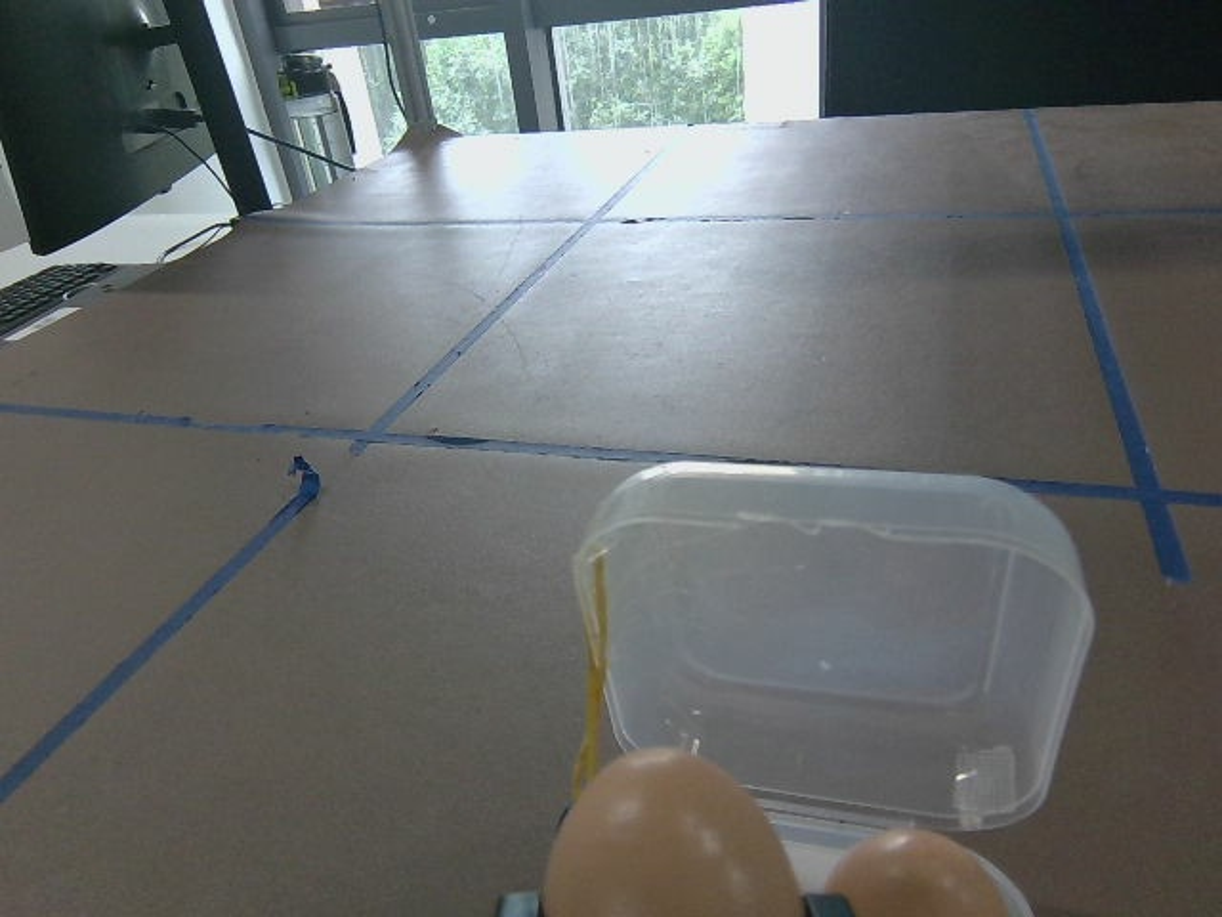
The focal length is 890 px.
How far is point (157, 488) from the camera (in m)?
0.494
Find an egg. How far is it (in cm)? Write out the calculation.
Position in the image: (663, 839)
Edge pixels: (558, 832), (774, 832)
Size in the image = 774 - 558 = 216 px
Physical size ≈ 3.8 cm
Distance from the camera = focal length × physical size / size in the image = 890 × 3.8 / 216 = 15.7 cm
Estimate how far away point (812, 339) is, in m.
0.567
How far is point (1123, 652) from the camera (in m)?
0.317
